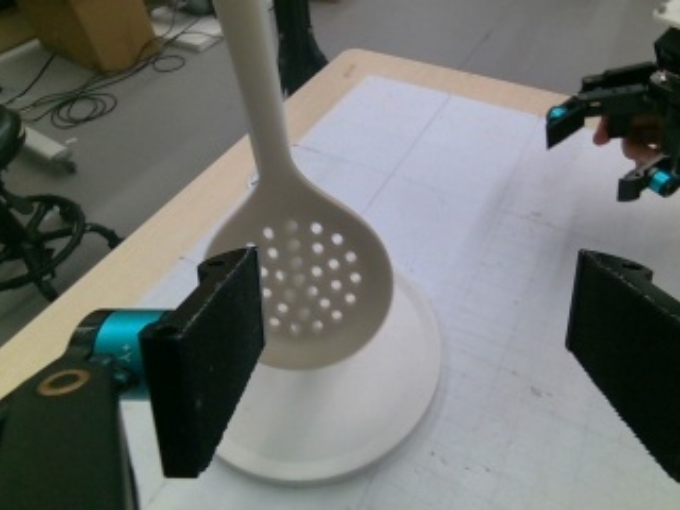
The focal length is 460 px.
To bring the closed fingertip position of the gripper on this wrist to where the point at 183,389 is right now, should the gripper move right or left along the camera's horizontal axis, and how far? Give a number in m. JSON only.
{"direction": "left", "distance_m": 0.041}

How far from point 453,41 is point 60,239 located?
180.4 cm

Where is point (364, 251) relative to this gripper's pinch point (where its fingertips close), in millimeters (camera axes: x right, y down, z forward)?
(-7, -8, 100)

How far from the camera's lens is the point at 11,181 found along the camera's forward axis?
155.5 cm

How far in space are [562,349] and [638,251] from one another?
0.15 m

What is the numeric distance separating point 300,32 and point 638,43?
177.2 centimetres

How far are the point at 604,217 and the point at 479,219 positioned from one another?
13.3 cm

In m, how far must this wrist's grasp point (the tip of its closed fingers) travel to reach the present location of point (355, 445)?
0.24

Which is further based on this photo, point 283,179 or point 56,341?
point 56,341

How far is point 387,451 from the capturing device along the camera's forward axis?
0.31 m

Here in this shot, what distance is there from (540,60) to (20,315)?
211.4 cm

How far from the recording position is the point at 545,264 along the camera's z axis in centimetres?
42.8

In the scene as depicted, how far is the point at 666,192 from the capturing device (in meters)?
0.31

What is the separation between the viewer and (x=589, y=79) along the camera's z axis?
15.20 inches

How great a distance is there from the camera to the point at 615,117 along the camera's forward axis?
0.37 m

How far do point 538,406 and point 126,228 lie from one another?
4.331ft

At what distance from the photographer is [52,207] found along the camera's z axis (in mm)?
1301

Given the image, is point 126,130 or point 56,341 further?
point 126,130

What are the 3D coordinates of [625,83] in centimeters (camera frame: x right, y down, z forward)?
(24.4, -14.6, 37.4)

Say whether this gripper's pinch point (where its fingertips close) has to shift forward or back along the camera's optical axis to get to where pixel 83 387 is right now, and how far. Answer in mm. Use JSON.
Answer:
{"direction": "back", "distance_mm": 49}

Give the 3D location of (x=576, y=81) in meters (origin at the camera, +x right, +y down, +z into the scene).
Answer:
(0.979, -0.715, 1.826)

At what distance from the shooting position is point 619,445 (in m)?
0.31

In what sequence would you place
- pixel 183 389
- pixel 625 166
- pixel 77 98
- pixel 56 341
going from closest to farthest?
1. pixel 183 389
2. pixel 56 341
3. pixel 625 166
4. pixel 77 98

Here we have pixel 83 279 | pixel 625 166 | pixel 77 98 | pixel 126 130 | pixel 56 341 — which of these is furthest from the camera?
pixel 77 98

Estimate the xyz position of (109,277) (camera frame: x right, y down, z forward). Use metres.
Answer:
(-0.221, 0.022, 0.457)

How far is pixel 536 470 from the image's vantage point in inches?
12.08

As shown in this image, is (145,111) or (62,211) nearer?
(62,211)
